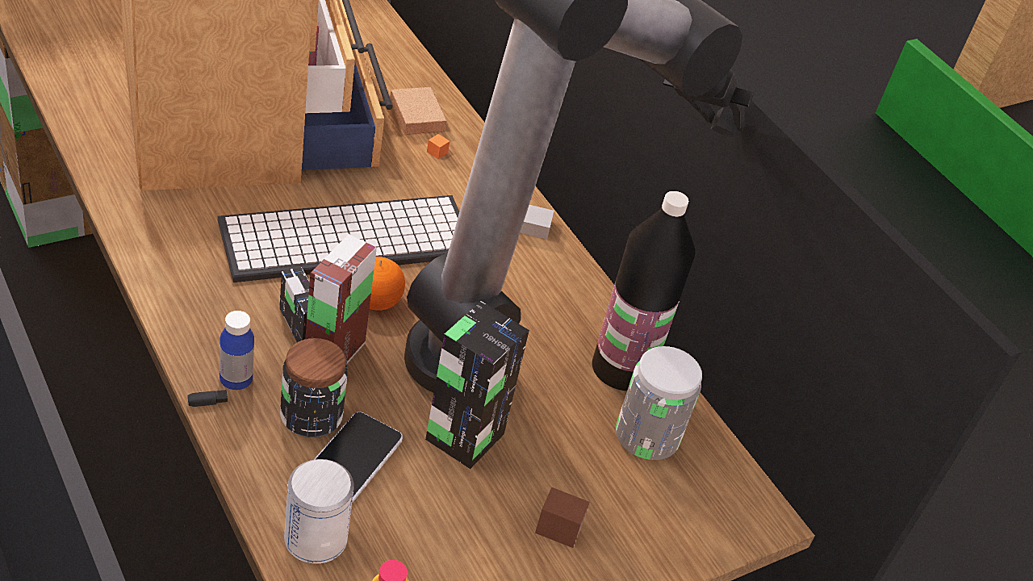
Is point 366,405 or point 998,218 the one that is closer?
point 366,405

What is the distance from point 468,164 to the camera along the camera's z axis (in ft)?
6.979

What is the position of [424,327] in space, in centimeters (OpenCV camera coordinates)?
(-12.4, 5.0, 180.2)

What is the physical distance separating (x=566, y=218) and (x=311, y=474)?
1.040m

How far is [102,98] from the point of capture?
2.096 meters

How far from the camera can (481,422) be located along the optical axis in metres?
1.623

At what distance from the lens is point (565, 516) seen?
159.4cm

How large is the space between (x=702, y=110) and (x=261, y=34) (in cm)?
62.3

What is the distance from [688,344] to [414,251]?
51.8 centimetres

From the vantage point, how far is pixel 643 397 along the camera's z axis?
1.672 meters

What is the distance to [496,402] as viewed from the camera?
64.35 inches

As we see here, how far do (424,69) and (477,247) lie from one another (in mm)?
751

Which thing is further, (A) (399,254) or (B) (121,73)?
(B) (121,73)

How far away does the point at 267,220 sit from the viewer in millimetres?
1930

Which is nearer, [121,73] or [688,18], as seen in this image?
[688,18]

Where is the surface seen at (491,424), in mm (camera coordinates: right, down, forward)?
(-31, 168, 1664)

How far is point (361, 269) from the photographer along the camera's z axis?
1672mm
